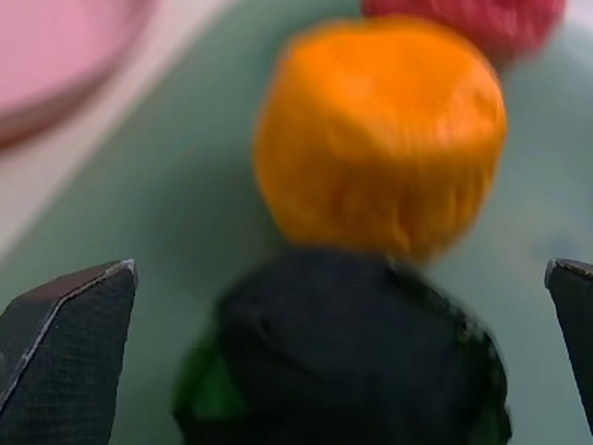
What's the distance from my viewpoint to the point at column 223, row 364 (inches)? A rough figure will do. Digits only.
4

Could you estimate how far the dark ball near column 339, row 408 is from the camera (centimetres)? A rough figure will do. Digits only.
9

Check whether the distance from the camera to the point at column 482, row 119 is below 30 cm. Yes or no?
yes

